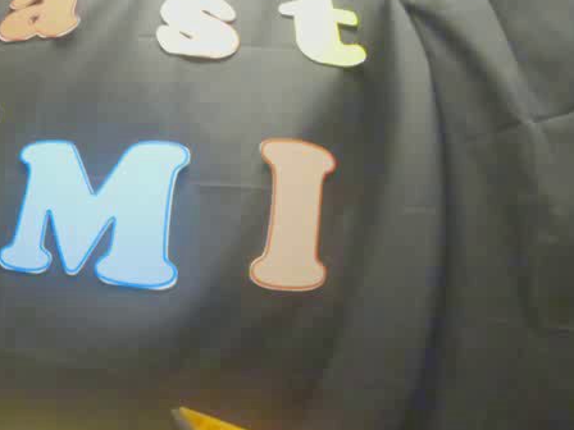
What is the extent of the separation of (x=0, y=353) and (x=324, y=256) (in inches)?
25.26

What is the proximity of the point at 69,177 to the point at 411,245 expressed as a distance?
28.14 inches

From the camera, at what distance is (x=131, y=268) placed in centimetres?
66.3

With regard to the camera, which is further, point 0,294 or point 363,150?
point 363,150

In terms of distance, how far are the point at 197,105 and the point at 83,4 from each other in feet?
1.239

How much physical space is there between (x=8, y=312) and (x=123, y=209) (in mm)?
304

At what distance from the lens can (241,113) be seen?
780 millimetres

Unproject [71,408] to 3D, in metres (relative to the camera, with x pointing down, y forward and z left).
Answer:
(0.409, 0.592, 0.350)

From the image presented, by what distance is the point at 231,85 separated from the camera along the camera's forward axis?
784mm

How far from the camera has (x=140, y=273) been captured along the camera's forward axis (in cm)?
66.7

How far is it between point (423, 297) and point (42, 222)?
0.807 meters

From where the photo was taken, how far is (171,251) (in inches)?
27.32

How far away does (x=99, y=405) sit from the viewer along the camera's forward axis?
0.612 meters

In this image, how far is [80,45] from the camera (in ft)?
2.294

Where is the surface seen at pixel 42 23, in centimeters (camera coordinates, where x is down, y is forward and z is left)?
(-48.8, 68.2, 46.8)

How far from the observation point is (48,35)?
0.681 meters

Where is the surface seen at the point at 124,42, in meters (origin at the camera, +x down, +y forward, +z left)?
(-0.407, 0.730, 0.294)

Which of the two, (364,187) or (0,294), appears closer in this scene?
(0,294)

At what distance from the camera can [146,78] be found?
2.398ft

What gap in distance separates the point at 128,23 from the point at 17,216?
20.46 inches

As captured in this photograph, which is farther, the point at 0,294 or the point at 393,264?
the point at 393,264
